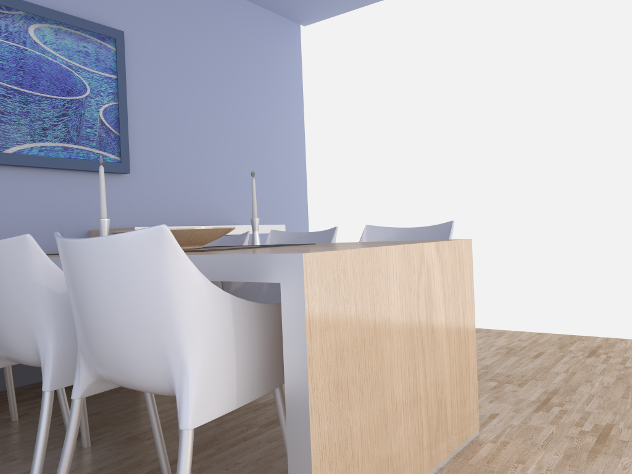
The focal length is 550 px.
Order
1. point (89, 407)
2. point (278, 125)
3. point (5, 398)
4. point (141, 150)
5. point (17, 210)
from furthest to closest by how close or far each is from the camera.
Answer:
point (278, 125)
point (141, 150)
point (17, 210)
point (5, 398)
point (89, 407)

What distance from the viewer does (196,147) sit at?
4.01m

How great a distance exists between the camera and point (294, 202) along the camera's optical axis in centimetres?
490

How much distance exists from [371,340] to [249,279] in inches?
14.4

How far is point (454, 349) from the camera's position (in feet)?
6.07

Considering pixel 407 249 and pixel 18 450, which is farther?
pixel 18 450

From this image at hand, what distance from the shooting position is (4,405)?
8.60 ft

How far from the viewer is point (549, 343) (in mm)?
3494

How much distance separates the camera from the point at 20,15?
2958mm

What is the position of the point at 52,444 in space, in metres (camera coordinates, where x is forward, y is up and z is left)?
(2.09, -0.79, 1.00)

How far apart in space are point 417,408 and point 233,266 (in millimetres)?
723

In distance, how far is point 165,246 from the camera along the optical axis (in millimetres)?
1122

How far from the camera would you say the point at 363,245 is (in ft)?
5.31

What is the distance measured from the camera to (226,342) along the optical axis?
1.23m

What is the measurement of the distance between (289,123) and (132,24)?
65.1 inches

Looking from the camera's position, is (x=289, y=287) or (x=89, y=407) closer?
(x=289, y=287)

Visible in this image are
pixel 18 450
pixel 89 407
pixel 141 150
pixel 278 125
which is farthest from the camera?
pixel 278 125

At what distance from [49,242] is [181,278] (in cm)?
233

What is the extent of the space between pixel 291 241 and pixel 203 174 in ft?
4.81

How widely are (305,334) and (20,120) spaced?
2.49m

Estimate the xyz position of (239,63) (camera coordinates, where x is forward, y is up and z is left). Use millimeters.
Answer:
(4399, 1396, 613)

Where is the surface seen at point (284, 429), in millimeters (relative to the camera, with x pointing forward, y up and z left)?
(1397, -491, 80)

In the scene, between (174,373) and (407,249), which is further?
(407,249)
